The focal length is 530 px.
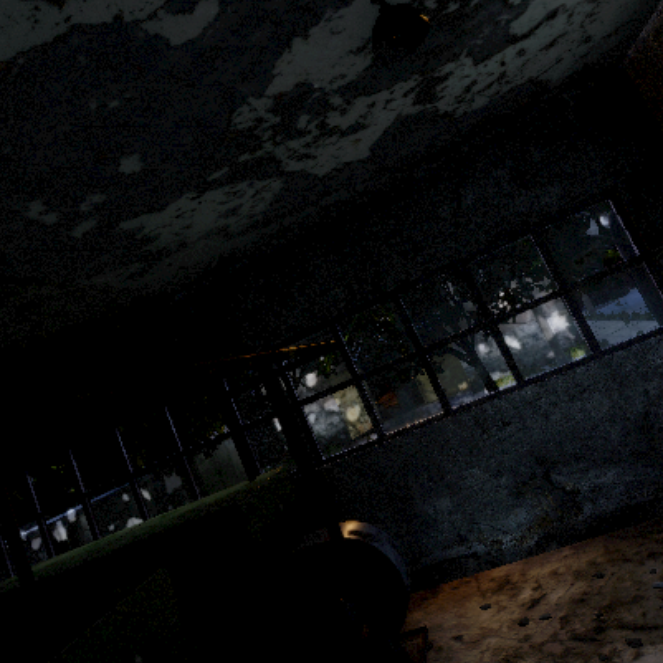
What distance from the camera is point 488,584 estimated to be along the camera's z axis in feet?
29.9

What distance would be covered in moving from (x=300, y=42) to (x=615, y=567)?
26.8 feet

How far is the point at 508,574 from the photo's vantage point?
918cm

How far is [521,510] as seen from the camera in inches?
372

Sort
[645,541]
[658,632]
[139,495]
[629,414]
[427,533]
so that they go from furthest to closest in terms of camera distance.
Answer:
[139,495], [427,533], [629,414], [645,541], [658,632]

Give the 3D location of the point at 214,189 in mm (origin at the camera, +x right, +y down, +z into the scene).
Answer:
(-1564, -1877, 6716)

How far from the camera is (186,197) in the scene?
6586 mm

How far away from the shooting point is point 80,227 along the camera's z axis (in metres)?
6.10

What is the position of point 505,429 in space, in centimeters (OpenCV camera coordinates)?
(293, 164, 948)

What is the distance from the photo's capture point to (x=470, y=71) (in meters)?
6.70

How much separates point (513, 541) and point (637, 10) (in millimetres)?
8268

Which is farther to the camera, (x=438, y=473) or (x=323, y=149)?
(x=438, y=473)

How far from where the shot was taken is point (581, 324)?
9207 millimetres

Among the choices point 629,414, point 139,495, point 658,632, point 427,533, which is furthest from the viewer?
point 139,495

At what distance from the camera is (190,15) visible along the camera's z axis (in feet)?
12.1

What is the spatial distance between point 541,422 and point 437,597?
3.44 meters

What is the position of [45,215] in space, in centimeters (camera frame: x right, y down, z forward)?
(-314, -128, 549)

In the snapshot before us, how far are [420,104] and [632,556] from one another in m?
7.13

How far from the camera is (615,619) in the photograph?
703 centimetres

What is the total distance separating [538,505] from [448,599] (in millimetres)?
2158

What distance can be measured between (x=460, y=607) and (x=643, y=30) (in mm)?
9181

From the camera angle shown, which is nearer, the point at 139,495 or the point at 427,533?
the point at 427,533

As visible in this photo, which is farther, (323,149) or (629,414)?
(629,414)
